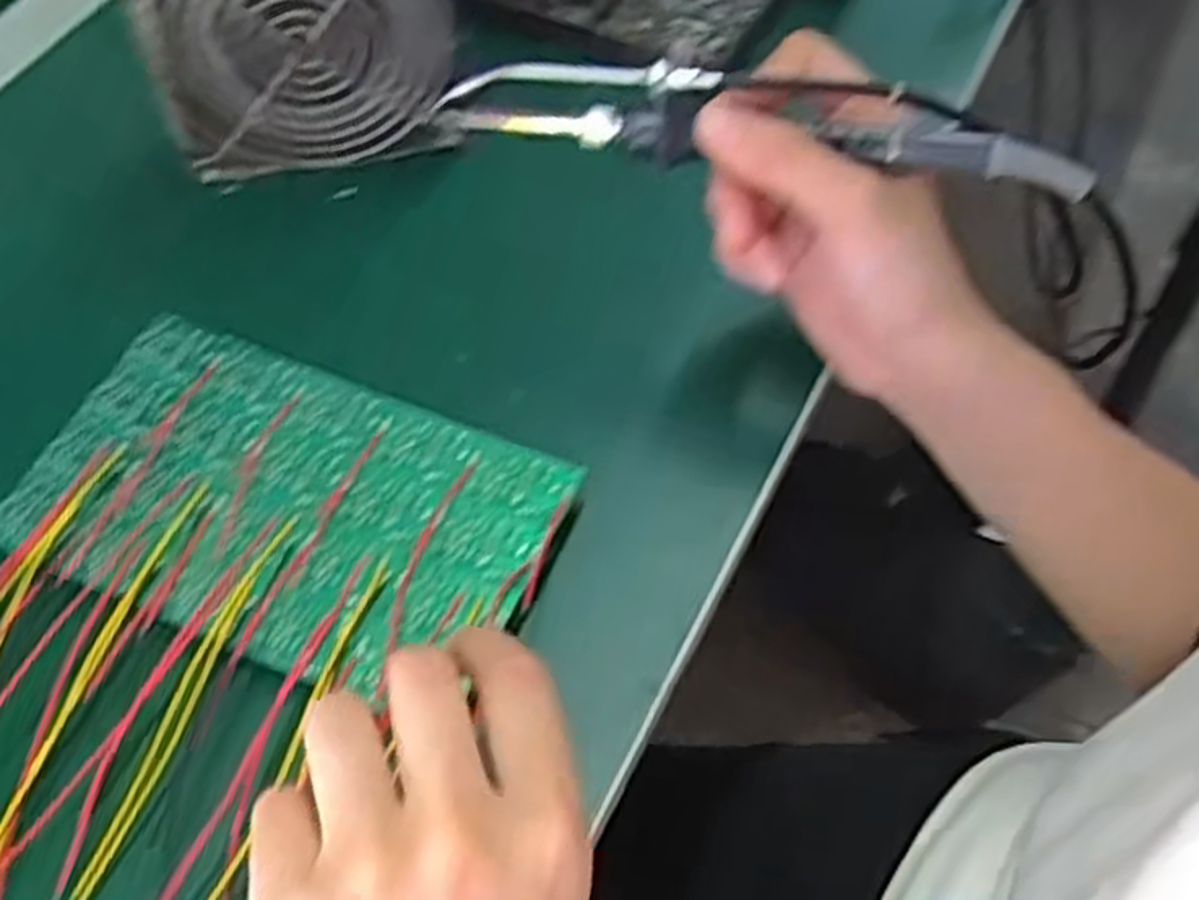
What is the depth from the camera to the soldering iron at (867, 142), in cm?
37.2
